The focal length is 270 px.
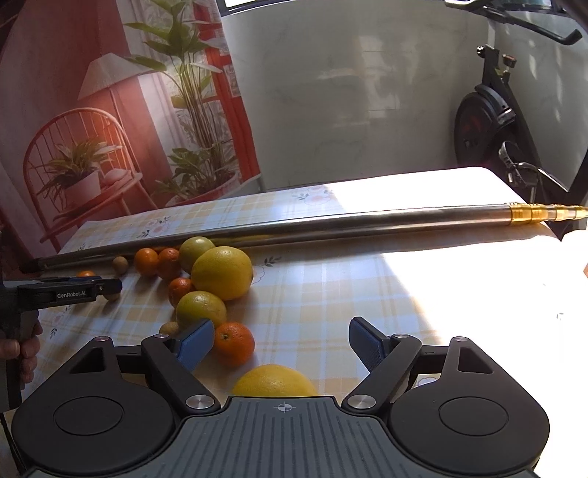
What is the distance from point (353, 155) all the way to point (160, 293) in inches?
49.62

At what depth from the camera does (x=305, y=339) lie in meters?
0.23

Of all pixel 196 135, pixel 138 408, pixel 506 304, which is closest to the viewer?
pixel 138 408

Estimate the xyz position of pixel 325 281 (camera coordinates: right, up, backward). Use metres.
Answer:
(0.045, -0.025, -0.277)

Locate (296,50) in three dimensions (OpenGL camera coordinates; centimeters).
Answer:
(6.5, 93.6, -98.8)

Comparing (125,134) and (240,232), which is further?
(125,134)

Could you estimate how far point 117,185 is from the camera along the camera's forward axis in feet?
2.76

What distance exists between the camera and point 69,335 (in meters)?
0.29

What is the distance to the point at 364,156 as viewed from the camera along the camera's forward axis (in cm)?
131.2

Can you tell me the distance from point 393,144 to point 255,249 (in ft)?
4.02

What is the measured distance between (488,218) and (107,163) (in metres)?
1.05

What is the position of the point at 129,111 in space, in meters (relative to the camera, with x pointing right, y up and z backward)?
(-0.530, 0.508, -0.753)

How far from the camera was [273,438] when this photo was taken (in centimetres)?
4.7

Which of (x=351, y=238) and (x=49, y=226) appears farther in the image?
(x=49, y=226)

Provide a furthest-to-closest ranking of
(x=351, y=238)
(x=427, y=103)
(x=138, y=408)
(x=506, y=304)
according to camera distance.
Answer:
(x=427, y=103) > (x=351, y=238) > (x=506, y=304) > (x=138, y=408)

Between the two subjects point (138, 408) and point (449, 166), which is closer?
point (138, 408)

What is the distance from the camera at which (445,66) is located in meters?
0.90

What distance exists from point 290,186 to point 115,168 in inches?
36.13

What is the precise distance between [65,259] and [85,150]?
1.763ft

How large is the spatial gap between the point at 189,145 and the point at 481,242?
3.297ft

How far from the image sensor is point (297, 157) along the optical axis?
1348 millimetres

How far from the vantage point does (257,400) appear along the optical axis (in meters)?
0.06

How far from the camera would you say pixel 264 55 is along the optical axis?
1.01 m
